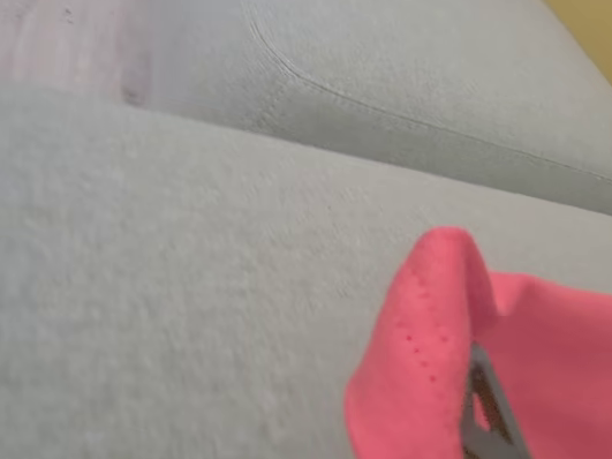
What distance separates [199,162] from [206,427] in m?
0.132

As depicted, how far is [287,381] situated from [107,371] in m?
0.051

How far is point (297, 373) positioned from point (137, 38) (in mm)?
958

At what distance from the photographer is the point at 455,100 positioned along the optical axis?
500mm

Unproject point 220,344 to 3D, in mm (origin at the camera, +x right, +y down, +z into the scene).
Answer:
(-27, 37, 187)

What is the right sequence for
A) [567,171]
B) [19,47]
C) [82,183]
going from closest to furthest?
[82,183] → [567,171] → [19,47]

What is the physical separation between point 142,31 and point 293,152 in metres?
0.847

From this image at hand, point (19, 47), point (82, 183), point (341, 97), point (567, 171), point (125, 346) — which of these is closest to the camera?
point (125, 346)

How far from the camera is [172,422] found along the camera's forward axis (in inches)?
6.42

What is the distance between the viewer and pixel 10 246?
196 mm

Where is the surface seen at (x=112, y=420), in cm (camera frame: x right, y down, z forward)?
(-5.1, 5.1, 16.0)

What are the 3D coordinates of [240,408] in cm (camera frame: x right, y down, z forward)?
(-2.0, 5.4, 17.2)

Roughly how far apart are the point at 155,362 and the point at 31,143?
108 mm

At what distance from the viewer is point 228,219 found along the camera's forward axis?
0.238m

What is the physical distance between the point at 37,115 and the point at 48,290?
0.097m

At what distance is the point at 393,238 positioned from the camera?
0.264 meters

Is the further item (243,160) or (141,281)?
(243,160)

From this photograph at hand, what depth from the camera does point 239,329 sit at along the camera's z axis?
0.636ft

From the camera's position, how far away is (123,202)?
8.96 inches

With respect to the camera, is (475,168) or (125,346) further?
(475,168)

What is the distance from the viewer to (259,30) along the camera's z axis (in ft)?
1.586

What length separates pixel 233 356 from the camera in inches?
7.29

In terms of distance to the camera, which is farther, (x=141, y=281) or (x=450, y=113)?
(x=450, y=113)
